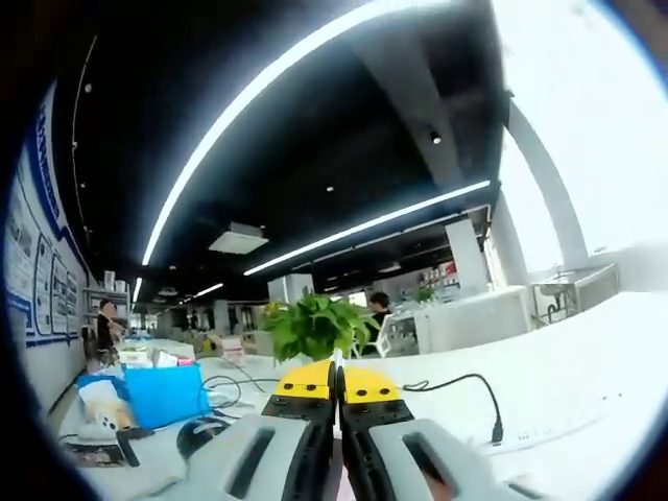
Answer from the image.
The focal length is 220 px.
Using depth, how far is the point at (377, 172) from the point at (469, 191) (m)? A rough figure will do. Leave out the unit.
2.0
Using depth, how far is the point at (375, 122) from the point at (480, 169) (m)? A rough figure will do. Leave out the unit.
2.1
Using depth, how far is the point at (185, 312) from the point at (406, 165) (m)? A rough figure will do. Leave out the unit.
6.1
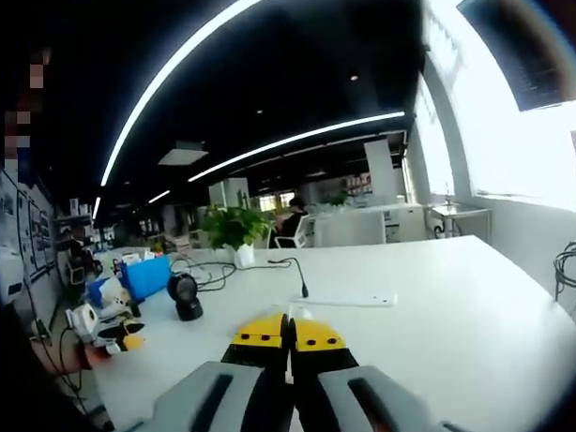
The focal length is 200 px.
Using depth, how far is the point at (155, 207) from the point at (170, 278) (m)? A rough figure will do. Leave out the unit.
6.2
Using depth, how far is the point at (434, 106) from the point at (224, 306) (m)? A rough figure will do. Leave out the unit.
3.0
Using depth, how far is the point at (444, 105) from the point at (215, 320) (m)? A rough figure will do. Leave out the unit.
2.7
